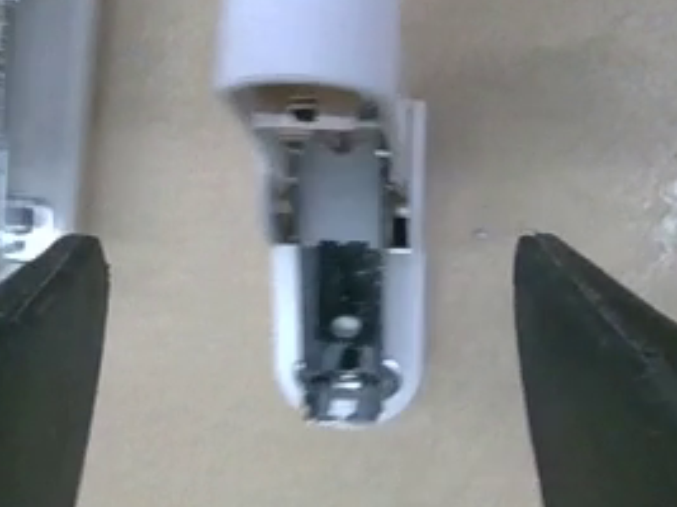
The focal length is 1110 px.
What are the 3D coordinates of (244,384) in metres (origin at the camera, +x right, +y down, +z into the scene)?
(-0.019, 0.025, 0.222)

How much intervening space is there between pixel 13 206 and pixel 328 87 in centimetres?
8.3

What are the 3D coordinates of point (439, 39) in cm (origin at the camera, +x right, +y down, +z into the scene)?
(1.8, -3.8, 19.1)

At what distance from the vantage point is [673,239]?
0.201 meters

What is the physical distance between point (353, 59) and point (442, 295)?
92mm

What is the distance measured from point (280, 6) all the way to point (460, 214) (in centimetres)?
8.6

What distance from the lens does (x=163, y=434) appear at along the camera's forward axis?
229mm

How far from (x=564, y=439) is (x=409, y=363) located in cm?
8.8

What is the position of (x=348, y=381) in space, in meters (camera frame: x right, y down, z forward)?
(0.002, 0.022, 0.200)

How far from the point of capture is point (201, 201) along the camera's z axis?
0.680 feet

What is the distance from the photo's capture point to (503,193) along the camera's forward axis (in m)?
0.201

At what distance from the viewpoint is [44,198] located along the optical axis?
193 mm

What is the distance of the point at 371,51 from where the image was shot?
12.6 cm

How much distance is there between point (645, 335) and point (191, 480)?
0.475 feet

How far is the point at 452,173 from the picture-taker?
20.0 cm

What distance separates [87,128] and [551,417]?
4.41 inches

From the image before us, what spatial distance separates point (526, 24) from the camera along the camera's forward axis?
0.188m

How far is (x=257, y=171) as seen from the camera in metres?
0.203
